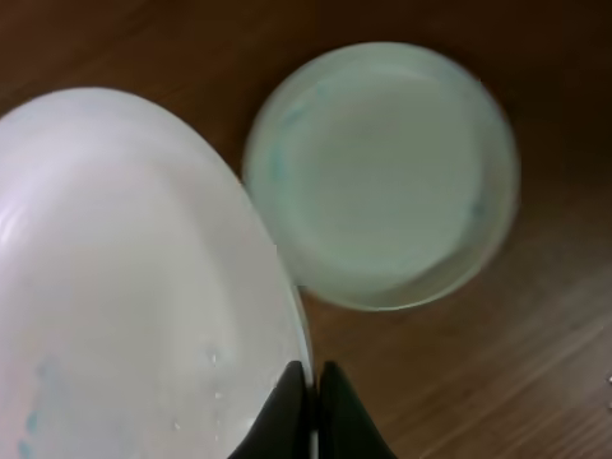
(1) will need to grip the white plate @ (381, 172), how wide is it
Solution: 19 centimeters
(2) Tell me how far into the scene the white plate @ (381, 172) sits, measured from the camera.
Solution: 31 centimeters
